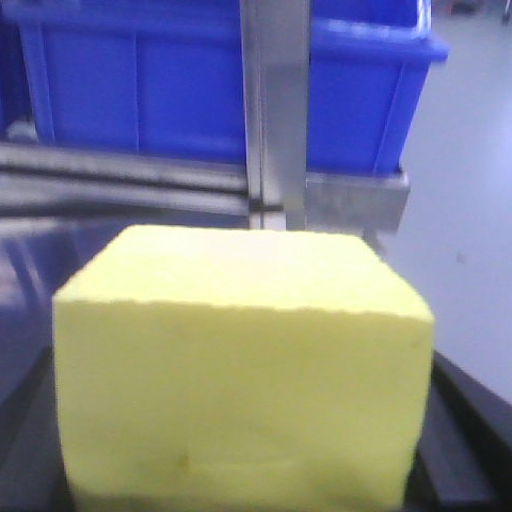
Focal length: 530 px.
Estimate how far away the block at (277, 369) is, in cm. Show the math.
Real span ≈ 5.4 cm
Opposite edges: (56, 369), (429, 369)
Span in the image = 429 − 56 = 373 px
Distance = focal length × real span ÷ span in the image = 530 × 5.4 ÷ 373 = 7.7 cm
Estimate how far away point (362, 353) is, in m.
0.07
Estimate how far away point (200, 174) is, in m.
0.62
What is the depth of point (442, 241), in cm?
185.0
